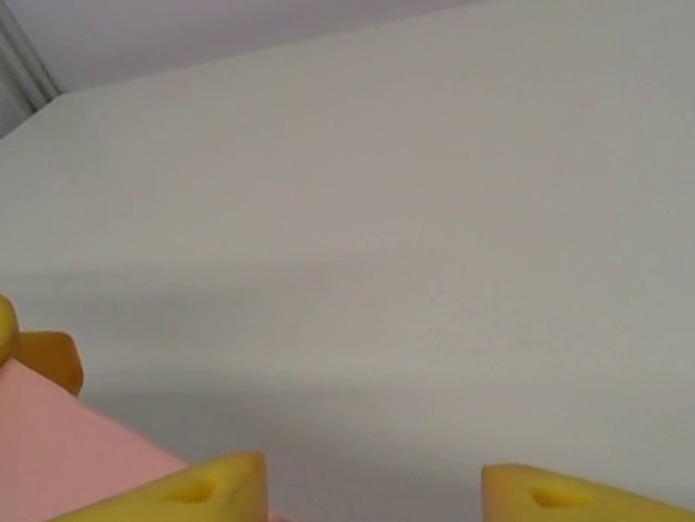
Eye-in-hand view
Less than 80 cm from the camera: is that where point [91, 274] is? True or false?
true

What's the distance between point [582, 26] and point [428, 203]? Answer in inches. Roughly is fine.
7 in

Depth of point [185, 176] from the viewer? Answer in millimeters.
489 mm

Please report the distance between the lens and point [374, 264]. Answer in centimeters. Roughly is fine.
33 cm

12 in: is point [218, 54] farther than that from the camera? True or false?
true

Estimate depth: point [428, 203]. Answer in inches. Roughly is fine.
14 in

